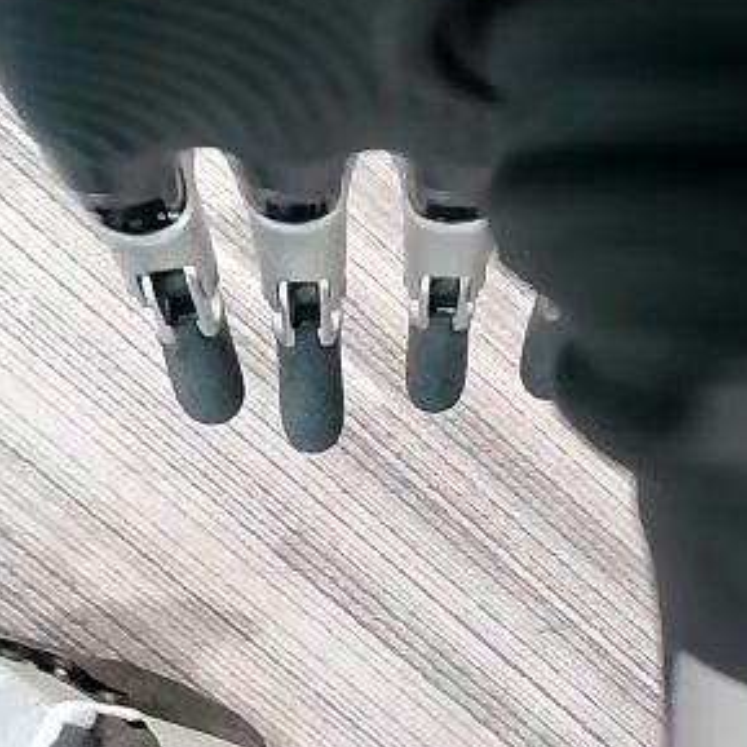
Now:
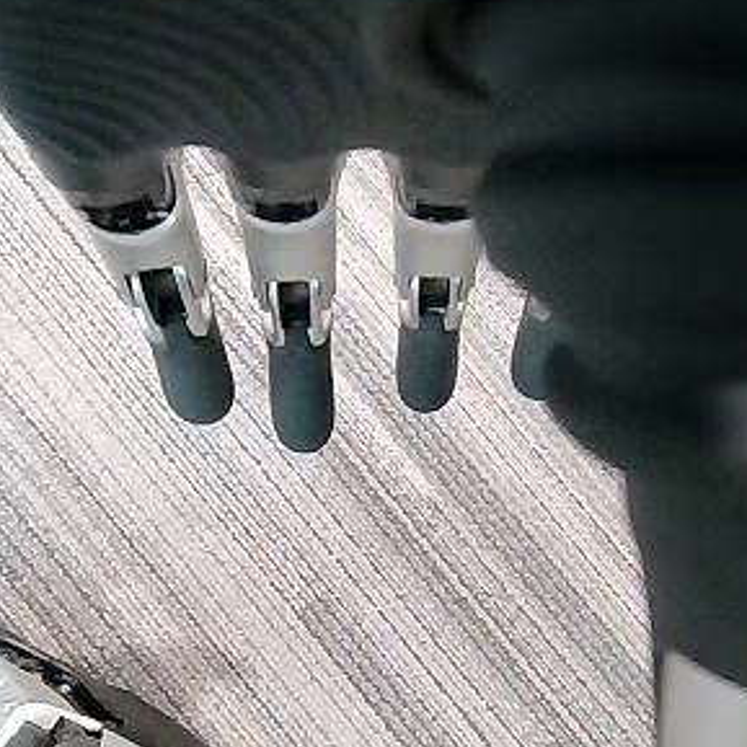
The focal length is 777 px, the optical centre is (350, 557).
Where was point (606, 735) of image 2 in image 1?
[594, 610]
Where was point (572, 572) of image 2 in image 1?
[537, 455]
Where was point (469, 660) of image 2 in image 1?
[451, 563]
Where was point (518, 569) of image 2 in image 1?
[485, 464]
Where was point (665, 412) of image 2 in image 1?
on the gripper
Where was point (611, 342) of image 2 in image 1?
on the gripper
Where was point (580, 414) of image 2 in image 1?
on the gripper
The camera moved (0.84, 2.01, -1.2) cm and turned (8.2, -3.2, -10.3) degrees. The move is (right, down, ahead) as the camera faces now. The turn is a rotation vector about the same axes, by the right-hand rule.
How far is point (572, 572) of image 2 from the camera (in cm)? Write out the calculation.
Match in image 1: (537, 455)
Lens distortion: small
Without the rotation = (537, 455) rotated by (-8.2, 3.2, 10.3) degrees = (588, 605)
Disparity in y = 605 - 572 = 33 px
Pixels from centre = 605 - 557 = 48 px
Depth = (focal length * move down - pixels from centre * move ahead) / disparity = (777 * 2.01 - 48 * (-1.2)) / 33 = (1561.77 - (-57.6)) / 33 = 1619.37 / 33 = 49.1 cm
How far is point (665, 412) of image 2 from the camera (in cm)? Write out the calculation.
Match in image 1: it moves with the camera, so can't triangulate
Depth by eye ~ 5.8 cm
